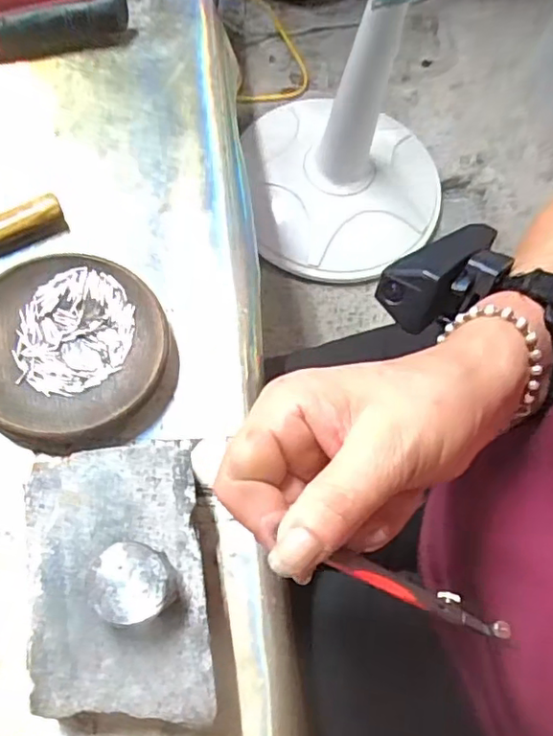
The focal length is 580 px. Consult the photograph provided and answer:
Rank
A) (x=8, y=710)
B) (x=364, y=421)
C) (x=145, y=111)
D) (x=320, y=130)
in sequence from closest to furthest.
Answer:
(x=364, y=421) < (x=8, y=710) < (x=145, y=111) < (x=320, y=130)

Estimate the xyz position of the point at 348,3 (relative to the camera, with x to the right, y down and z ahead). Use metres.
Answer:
(0.134, -0.720, 1.322)

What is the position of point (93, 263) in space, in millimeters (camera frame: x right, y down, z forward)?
(-108, -59, 344)

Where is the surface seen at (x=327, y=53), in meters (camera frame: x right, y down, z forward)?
(0.092, -0.613, 1.285)

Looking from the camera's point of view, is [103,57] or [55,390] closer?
[55,390]

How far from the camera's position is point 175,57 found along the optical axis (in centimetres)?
43.6

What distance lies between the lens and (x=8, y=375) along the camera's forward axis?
1.031 ft

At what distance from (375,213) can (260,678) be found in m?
0.871

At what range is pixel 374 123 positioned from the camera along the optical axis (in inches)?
43.50

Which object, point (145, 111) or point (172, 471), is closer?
point (172, 471)

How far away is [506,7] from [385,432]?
137.1 cm

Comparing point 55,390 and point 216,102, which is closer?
point 55,390

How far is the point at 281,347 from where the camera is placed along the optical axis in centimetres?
97.8

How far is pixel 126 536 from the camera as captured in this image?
0.253m

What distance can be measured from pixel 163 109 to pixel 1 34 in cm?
11.7

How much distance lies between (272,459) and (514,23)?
4.389 feet

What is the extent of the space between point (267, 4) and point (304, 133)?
360 millimetres

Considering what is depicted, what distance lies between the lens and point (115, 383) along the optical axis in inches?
12.58

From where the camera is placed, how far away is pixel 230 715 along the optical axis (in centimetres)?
25.9

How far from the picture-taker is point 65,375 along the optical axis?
0.319m

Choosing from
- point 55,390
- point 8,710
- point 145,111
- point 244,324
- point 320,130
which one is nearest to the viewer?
point 8,710

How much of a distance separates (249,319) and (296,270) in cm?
65.2

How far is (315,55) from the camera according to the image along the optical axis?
1264mm
